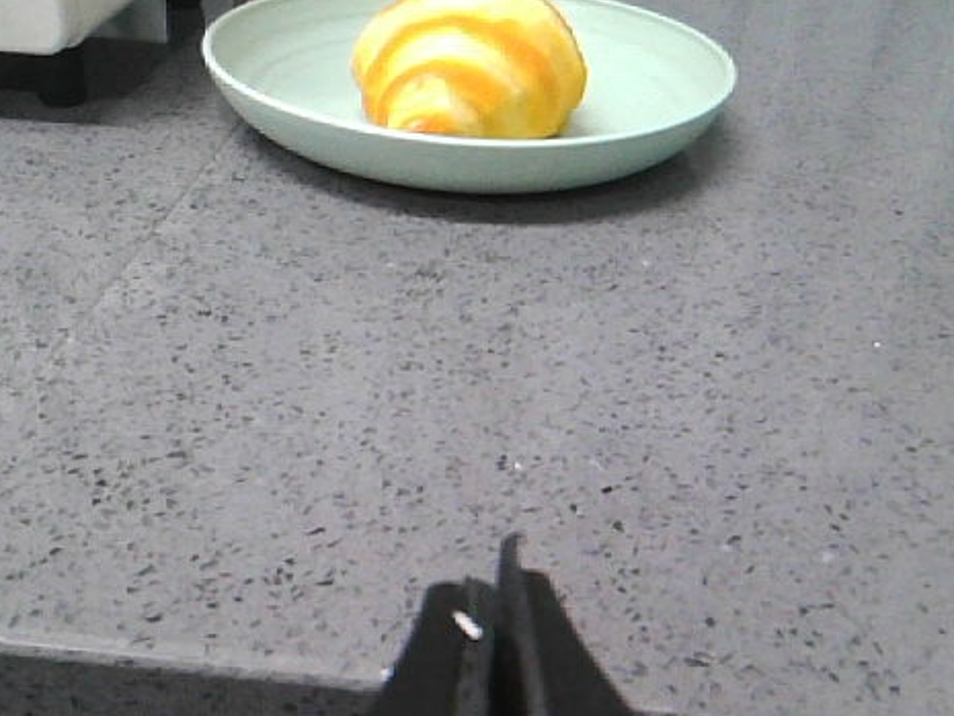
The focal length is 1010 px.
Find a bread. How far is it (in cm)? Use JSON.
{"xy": [470, 56], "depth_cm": 32.4}
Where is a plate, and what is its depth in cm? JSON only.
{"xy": [663, 81], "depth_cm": 40.5}
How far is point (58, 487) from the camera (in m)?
0.207
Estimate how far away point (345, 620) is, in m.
0.183
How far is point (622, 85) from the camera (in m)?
0.412
